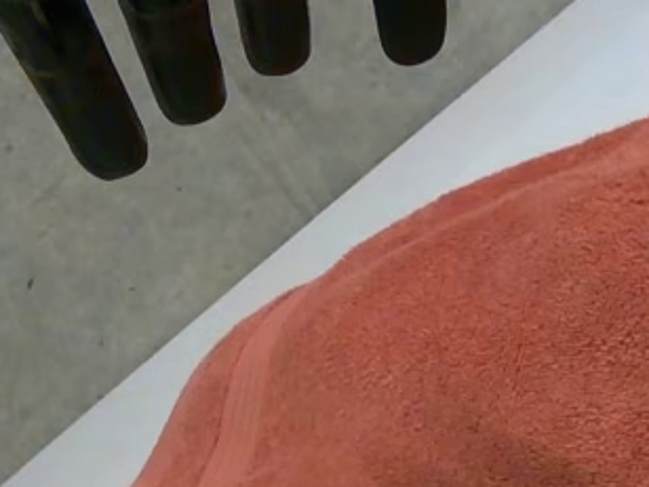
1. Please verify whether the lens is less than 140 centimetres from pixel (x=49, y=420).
Yep
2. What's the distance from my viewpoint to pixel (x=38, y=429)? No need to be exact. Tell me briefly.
I'd estimate 64 centimetres.
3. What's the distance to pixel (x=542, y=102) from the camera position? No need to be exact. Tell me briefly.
Pixel (x=542, y=102) sits about 58 centimetres away.
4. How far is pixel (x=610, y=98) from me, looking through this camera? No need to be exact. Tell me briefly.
50 centimetres.
